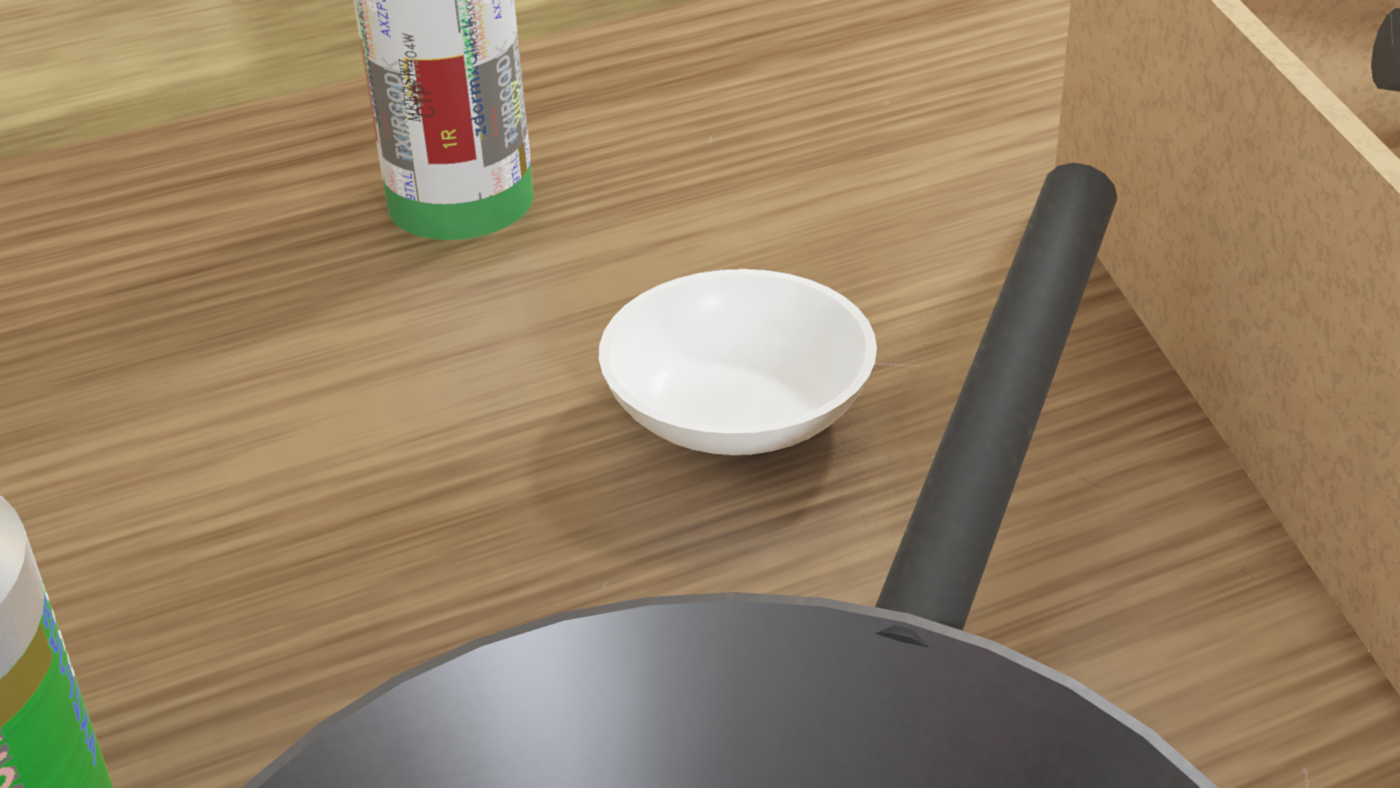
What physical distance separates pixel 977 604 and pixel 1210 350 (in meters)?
0.116

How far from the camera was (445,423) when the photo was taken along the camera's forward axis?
571mm

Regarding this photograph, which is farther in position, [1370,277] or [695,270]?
[695,270]

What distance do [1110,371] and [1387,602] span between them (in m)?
0.135

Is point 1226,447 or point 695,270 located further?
point 695,270

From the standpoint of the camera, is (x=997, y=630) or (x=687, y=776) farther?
(x=997, y=630)

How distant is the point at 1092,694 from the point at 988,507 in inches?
2.45

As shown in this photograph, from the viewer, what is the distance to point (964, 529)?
0.451 m

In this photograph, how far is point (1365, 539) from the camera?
18.68 inches

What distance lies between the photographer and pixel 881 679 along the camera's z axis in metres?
0.435

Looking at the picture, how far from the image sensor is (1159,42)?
555mm

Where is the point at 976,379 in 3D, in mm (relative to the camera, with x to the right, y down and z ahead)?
(72, -4, 485)

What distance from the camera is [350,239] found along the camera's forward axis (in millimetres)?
657

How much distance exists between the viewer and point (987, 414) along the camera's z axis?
1.555 feet

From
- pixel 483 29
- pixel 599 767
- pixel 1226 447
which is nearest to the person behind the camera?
pixel 599 767

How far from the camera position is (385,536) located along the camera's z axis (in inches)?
20.89

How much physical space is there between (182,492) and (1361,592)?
33.2 centimetres

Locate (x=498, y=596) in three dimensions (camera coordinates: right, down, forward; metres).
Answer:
(-0.055, 0.056, 0.509)

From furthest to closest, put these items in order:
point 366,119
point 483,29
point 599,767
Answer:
point 366,119 > point 483,29 > point 599,767

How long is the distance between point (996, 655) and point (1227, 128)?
182 millimetres

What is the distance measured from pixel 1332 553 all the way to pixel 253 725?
28.6 cm

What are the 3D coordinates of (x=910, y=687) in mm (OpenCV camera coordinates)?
(49, 68, 433)

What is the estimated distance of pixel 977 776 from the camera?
427 mm
